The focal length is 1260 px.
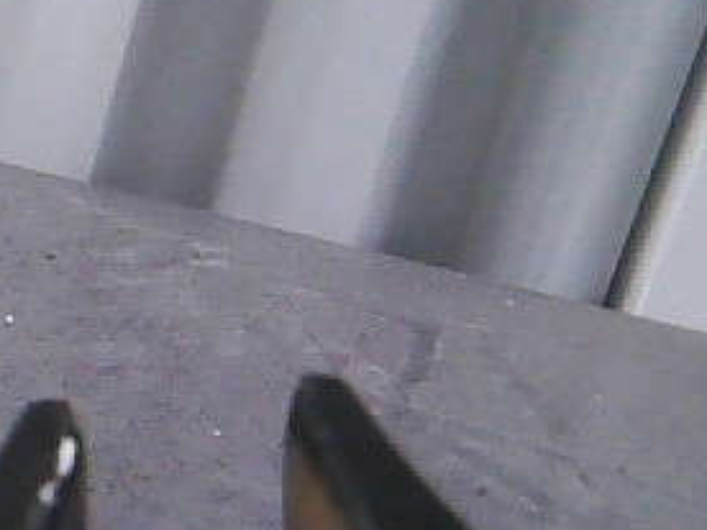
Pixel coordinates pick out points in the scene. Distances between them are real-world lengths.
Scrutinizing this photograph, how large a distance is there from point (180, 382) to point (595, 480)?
0.634 feet

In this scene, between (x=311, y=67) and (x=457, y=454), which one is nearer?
(x=457, y=454)

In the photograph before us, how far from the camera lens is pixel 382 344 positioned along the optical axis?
2.215 feet

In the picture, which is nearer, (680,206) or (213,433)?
(213,433)

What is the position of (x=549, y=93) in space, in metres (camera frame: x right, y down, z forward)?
(0.118, -0.105, 0.785)

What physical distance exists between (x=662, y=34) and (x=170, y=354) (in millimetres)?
349

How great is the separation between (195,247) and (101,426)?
20.8 centimetres

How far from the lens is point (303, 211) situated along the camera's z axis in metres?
0.80

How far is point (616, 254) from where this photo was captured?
2.655ft

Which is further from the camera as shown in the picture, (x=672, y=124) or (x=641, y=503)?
(x=672, y=124)

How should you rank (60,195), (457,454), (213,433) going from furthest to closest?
(60,195)
(457,454)
(213,433)

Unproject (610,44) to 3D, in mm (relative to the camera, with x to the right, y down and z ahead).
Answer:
(149, -130, 760)

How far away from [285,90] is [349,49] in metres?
0.05

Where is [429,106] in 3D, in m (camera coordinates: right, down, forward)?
(0.046, -0.096, 0.769)

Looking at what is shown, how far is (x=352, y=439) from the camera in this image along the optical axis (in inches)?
4.04

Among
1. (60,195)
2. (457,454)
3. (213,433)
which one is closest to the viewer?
(213,433)

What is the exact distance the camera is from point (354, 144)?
2.560 feet

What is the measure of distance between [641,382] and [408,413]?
165mm

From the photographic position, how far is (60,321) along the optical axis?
23.46 inches

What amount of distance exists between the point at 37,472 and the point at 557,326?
0.68m

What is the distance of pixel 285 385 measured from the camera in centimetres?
60.6

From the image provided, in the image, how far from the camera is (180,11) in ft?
2.46

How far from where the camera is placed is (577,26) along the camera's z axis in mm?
767
